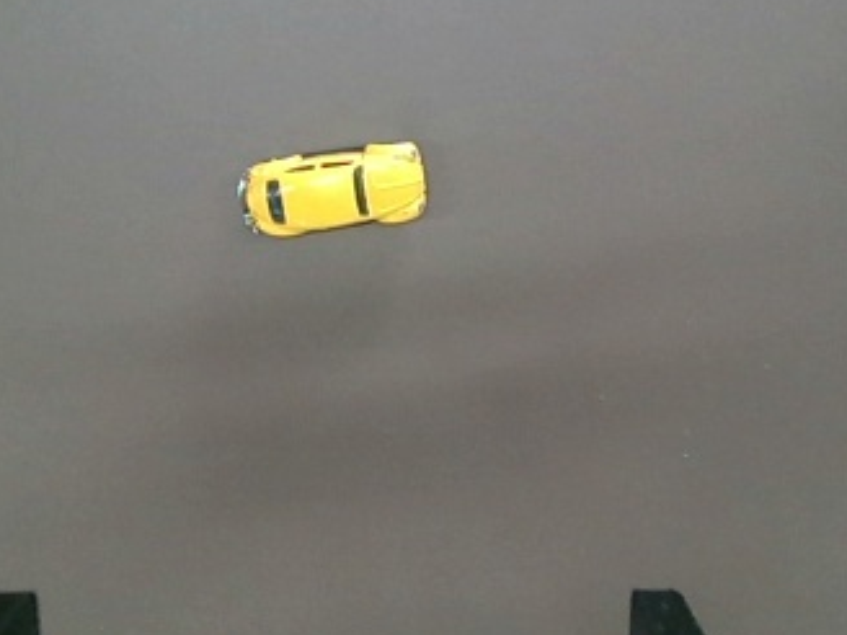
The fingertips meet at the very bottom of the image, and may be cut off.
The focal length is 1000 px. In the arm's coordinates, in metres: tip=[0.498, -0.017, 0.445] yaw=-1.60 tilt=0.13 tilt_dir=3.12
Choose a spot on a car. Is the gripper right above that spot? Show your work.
Car: pixel (336, 189)
Going straight down, the gripper lands at: (381, 176)
Error right in the picture ~ -0.025 m
Error up in the picture ~ -0.006 m
Picture right, in the arm's axes = (cos(yaw), sin(yaw)) = (cos(-1.60), sin(-1.60)) = (-0.029, -1.000)
Picture up, in the arm's axes = (-sin(yaw), cos(yaw)) = (1.000, -0.029)
Move = error right * picture right + error up * picture up = -0.025 * (-0.029, -1.000) + (-0.006) * (1.000, -0.029) = (-0.005, 0.025) m
New position = tip + move = (0.498, -0.017) + (-0.005, 0.025) = (0.493, 0.008) m
Length of the move = sqrt((-0.005)**2 + 0.025**2) = 0.025 m
Lined up (within 0.02 m)? 0.025 >= 0.02, so no
